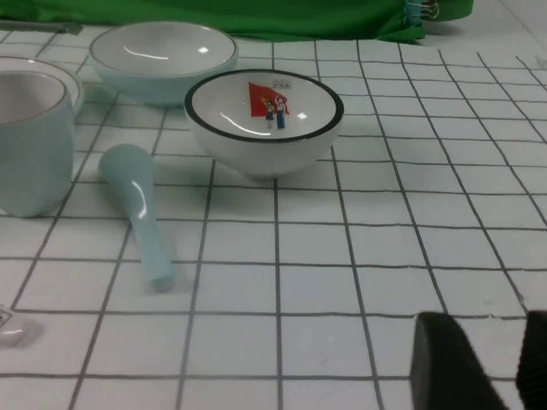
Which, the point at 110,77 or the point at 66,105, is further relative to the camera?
the point at 110,77

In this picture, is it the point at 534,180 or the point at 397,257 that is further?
the point at 534,180

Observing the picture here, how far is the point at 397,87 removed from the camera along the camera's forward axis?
536 mm

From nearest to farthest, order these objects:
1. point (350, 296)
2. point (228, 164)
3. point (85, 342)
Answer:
point (85, 342)
point (350, 296)
point (228, 164)

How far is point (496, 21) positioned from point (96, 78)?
55.9 centimetres

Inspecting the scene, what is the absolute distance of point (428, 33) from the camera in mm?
682

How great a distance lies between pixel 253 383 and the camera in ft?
0.83

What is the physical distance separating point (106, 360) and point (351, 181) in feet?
0.71

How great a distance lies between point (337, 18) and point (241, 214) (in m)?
0.35

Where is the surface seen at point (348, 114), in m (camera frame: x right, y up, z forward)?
(0.070, 0.085, 0.483)

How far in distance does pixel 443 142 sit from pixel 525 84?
0.612 feet

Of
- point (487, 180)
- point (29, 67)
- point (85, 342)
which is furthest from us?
point (29, 67)

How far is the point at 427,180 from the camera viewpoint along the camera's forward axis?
0.40m

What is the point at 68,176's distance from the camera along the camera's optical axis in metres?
0.35

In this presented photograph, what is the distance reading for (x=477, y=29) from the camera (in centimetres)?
70.4

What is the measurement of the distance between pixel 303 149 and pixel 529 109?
0.29m

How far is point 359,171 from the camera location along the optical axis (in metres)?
0.41

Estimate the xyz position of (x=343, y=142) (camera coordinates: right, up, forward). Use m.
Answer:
(0.061, 0.054, 0.444)

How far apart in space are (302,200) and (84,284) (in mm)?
155

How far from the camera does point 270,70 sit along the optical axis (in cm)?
42.0

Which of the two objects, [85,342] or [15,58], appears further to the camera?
[15,58]

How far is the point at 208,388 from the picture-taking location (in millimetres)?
250

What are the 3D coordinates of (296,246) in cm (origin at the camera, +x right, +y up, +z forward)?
(1.5, -2.7, 33.3)
